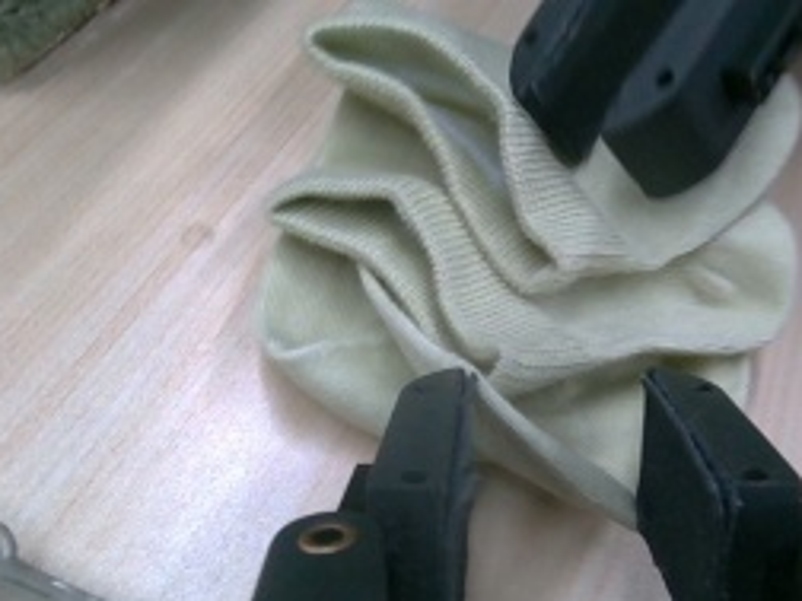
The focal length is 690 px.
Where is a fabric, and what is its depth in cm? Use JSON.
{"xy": [472, 259], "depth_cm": 10.8}
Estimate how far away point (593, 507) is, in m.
0.10
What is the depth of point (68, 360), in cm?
11.6
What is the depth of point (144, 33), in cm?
15.4
